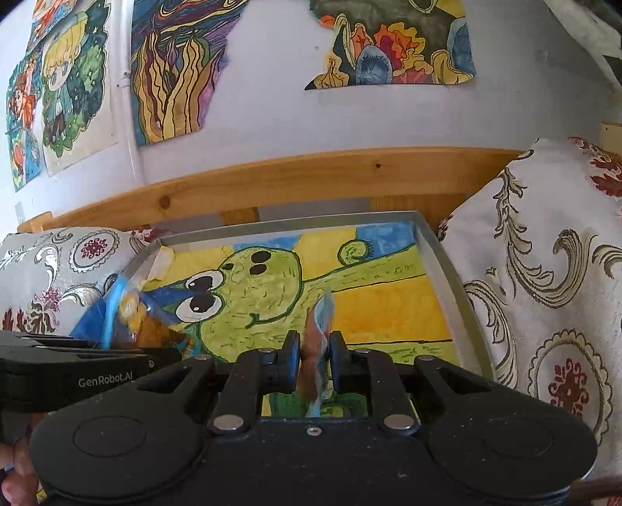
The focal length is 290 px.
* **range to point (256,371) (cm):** 7.9
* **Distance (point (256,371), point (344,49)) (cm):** 39.8
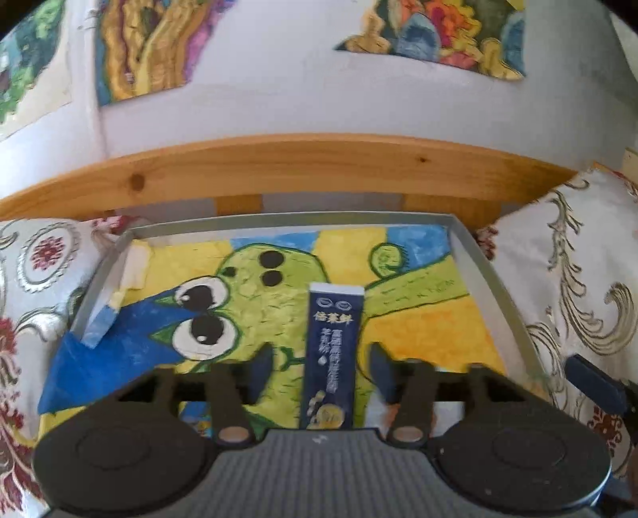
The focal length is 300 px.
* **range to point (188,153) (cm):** 24.1
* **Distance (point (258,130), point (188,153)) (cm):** 9.0
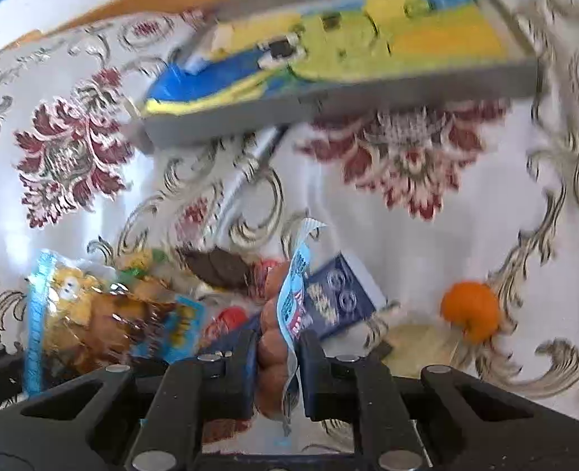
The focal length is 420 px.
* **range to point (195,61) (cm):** 46.4
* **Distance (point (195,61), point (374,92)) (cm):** 25.7
